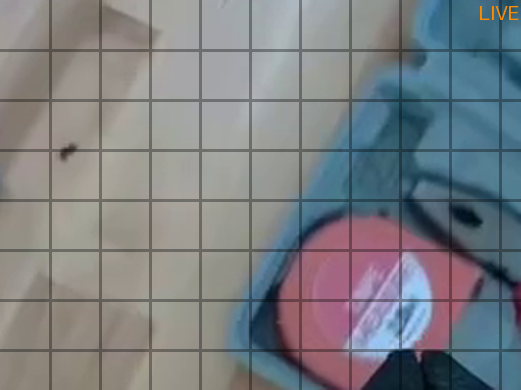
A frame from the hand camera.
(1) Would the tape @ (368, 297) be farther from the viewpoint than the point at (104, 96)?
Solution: No.
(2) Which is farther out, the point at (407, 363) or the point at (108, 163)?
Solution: The point at (108, 163).
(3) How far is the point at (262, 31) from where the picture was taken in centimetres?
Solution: Around 27 cm.
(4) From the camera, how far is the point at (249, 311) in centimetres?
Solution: Around 23 cm.
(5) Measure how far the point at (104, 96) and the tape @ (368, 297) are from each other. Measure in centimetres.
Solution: Around 12 cm.
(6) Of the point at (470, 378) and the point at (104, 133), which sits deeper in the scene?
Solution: The point at (104, 133).
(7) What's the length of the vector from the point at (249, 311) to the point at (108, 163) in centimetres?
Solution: Around 8 cm.
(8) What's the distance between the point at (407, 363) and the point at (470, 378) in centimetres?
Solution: Around 1 cm.
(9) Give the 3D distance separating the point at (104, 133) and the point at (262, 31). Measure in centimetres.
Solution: Around 7 cm.
